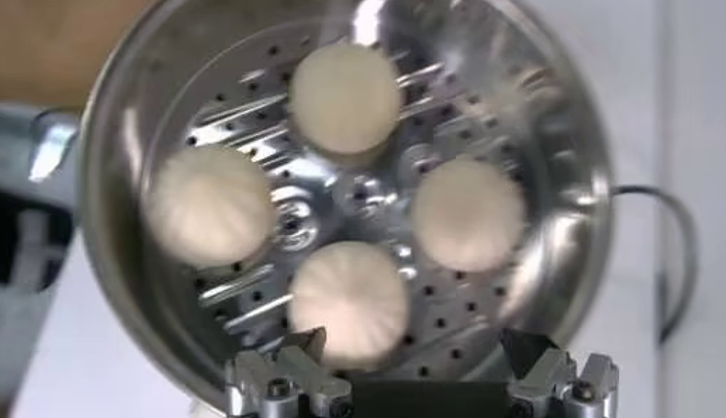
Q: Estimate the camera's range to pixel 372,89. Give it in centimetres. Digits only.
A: 30.1
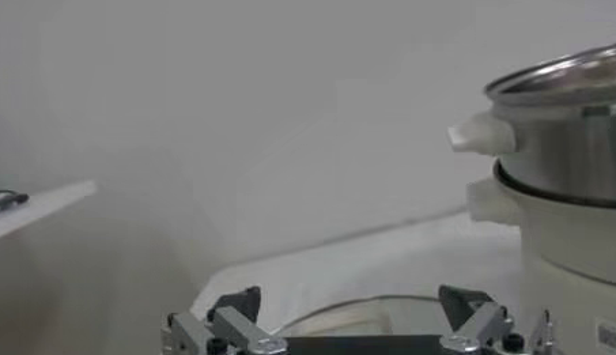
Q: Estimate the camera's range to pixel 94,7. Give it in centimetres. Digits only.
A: 69.6
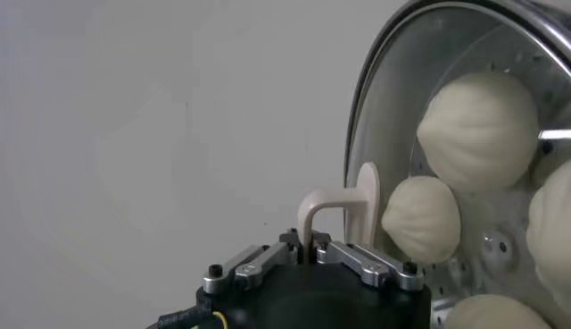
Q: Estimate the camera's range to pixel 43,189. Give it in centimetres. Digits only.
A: 53.4
